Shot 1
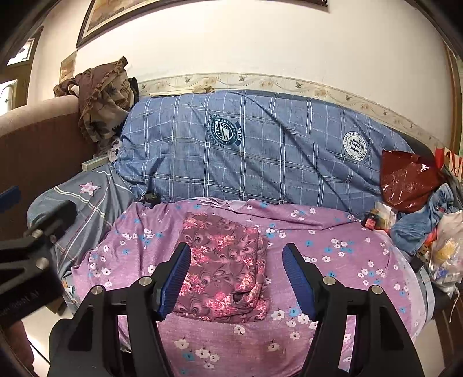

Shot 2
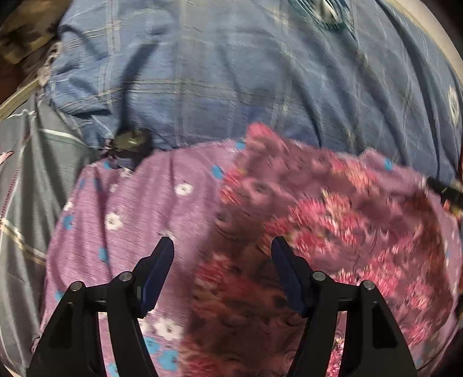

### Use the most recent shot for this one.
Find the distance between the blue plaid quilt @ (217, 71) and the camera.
around 21.8 cm

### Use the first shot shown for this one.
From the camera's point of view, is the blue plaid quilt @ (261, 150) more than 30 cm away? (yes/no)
yes

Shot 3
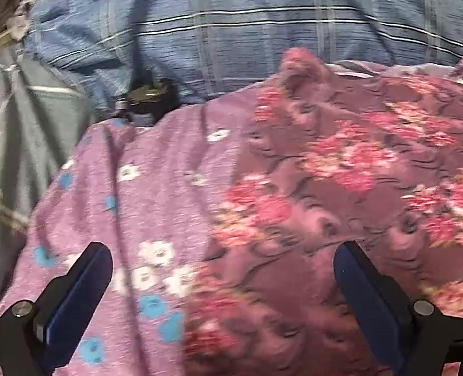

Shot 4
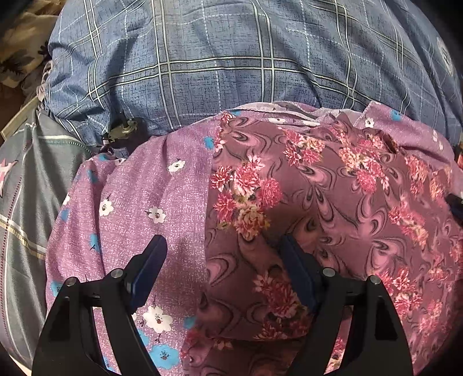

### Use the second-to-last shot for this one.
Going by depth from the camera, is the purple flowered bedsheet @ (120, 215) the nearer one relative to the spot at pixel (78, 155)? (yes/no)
yes

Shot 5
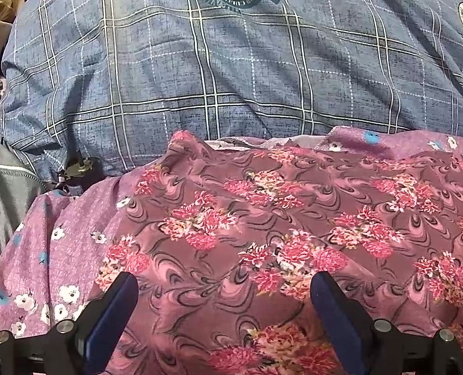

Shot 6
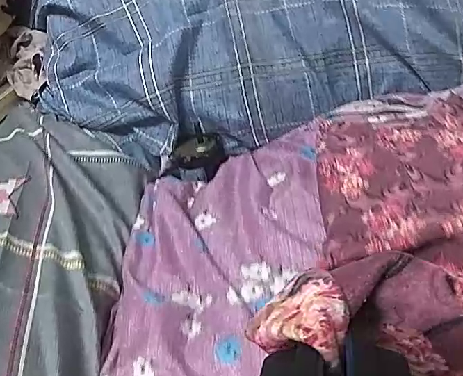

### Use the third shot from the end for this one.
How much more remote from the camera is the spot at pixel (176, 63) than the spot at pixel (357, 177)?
around 7.2 cm

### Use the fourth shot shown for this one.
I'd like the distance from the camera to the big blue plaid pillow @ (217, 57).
around 19.3 cm

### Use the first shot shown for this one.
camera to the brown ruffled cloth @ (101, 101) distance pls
around 54.7 cm

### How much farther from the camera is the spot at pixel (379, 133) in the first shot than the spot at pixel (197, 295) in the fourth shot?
45.3 cm

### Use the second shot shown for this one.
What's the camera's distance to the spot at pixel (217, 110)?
around 25.1 cm

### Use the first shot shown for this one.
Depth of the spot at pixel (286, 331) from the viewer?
around 26.1 cm

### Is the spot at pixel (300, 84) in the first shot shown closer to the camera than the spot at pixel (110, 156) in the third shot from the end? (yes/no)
no

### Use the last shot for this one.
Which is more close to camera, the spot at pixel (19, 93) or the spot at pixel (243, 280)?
the spot at pixel (243, 280)

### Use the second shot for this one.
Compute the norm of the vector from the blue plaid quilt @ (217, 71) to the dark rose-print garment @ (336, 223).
around 24.7 cm

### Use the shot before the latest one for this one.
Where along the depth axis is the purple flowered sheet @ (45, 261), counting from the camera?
around 21.9 cm

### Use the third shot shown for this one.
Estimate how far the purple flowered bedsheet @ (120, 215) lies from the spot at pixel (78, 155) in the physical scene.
around 10.3 cm

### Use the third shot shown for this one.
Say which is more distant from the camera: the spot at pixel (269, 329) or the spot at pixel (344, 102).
the spot at pixel (344, 102)

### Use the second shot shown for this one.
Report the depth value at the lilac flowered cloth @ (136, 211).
around 19.8 cm

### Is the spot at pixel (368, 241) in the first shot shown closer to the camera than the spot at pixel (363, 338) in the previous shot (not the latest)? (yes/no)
no

